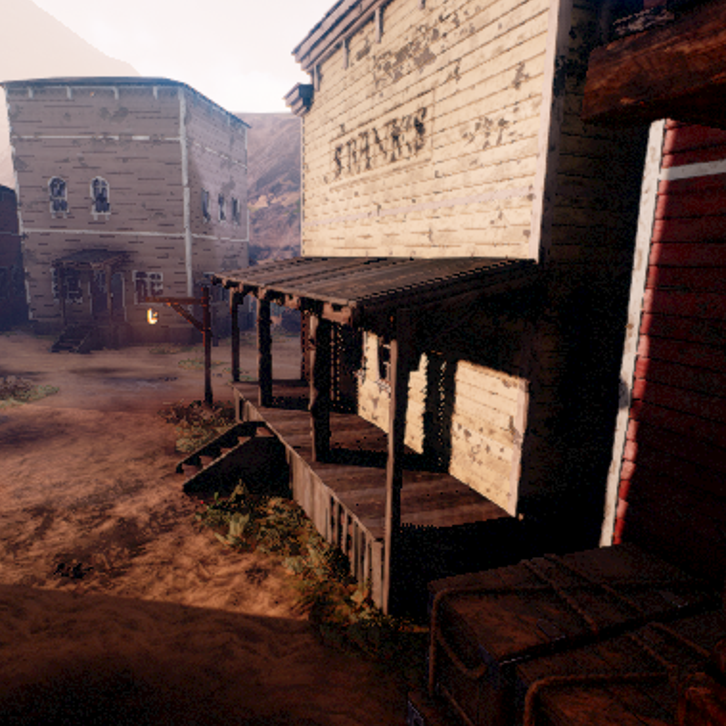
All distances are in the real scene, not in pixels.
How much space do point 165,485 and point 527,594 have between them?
8618mm

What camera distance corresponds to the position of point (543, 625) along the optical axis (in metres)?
3.96

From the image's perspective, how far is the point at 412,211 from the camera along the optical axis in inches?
406

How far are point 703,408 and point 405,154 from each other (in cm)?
690

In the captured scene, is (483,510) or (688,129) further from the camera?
(483,510)

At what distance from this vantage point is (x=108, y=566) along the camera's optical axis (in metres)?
8.35

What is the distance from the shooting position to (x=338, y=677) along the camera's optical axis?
240 inches

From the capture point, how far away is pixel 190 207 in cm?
2855

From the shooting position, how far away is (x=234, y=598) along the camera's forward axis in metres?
7.56

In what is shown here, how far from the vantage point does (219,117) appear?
31.6 m

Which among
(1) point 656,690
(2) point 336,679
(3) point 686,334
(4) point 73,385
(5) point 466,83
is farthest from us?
(4) point 73,385

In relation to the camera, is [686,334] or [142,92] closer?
[686,334]

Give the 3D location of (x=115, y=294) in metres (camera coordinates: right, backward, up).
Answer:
(-14.46, -37.30, 3.92)

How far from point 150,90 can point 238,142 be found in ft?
22.8

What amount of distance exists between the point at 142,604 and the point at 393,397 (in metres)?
4.05

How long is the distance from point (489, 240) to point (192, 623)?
19.8 ft

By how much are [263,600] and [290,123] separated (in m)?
75.4

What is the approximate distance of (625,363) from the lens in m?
6.09

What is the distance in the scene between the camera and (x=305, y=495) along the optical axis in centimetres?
1013

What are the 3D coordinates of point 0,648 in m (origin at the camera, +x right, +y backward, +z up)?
(-3.90, -6.58, -3.10)

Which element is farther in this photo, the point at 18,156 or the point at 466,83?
the point at 18,156

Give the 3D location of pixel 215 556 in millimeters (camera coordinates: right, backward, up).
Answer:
(-2094, -8675, -2785)

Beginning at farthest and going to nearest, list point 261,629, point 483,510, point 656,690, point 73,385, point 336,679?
point 73,385 > point 483,510 > point 261,629 > point 336,679 > point 656,690
